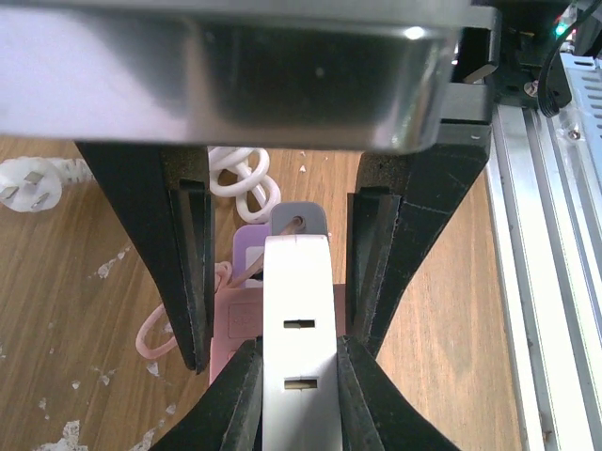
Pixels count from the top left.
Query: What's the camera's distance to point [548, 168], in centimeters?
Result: That's 29.0 cm.
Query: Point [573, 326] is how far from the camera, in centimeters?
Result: It's 24.0 cm away.
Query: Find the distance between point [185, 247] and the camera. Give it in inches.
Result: 3.7 in.
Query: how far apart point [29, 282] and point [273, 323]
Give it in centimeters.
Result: It comes to 21.5 cm.
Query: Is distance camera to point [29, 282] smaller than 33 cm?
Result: Yes.
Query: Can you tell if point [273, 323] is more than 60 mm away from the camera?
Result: Yes.
